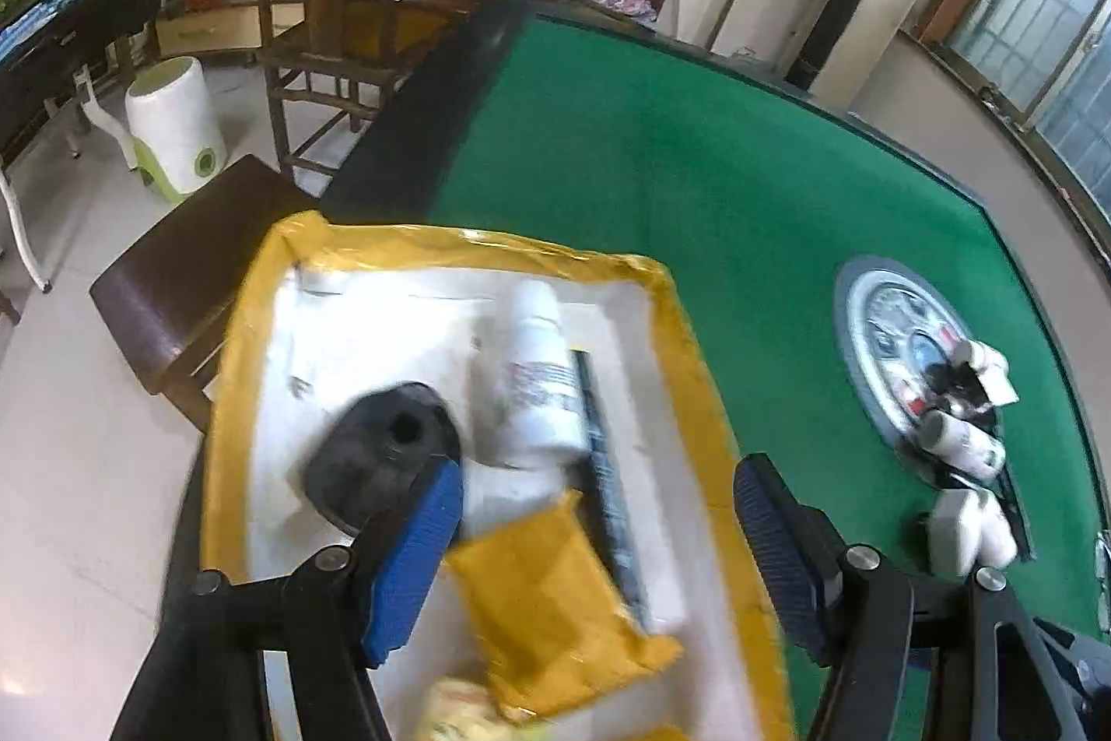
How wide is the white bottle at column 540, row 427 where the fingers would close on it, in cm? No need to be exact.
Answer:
roughly 3 centimeters
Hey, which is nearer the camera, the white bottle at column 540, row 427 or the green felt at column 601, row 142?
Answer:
the white bottle
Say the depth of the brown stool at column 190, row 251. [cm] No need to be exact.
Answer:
roughly 47 centimeters
